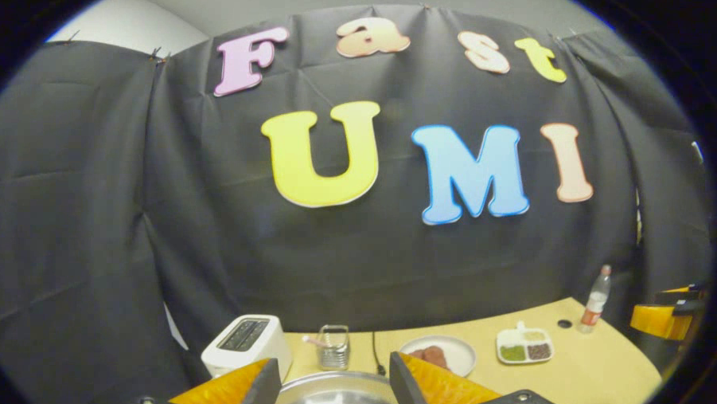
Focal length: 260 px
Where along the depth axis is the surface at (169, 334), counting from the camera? About 61.5 cm
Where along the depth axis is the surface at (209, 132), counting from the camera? About 72.0 cm
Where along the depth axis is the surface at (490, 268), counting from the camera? About 70.9 cm
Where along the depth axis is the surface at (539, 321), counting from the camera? About 59.2 cm
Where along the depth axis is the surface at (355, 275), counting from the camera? About 72.5 cm
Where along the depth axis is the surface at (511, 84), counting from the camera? About 67.1 cm
